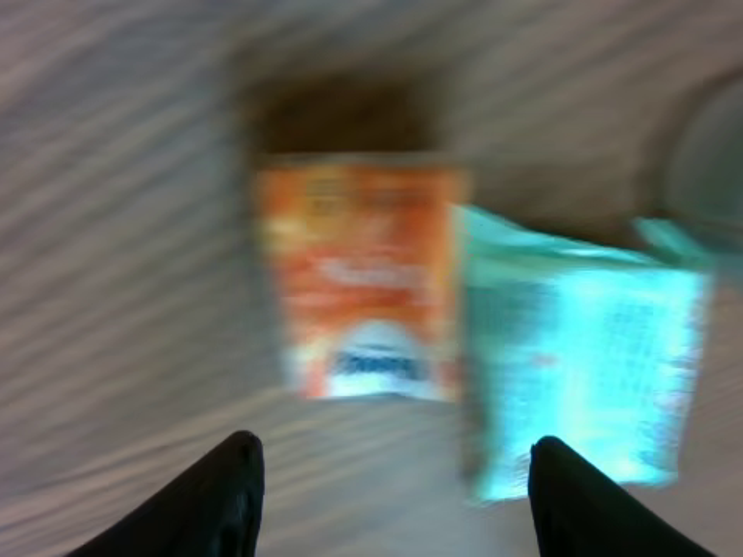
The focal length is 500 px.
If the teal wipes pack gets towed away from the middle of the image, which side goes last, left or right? left
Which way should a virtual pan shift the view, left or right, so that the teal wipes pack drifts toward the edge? left
